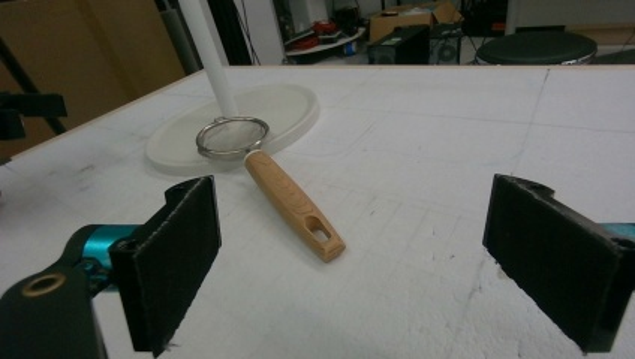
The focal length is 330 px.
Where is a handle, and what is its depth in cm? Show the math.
Pixel: (303, 216)
Opposite edges: (282, 214), (305, 193)
Span in pixels = √((305 - 282)² + (214 - 193)²) = 31 px
Actual span ≈ 2.1 cm
Depth = focal length × actual span / span in pixels = 330 × 2.1 / 31 = 22.4 cm
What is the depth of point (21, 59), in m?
1.53
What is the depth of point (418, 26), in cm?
181.9
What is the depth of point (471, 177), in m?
0.23
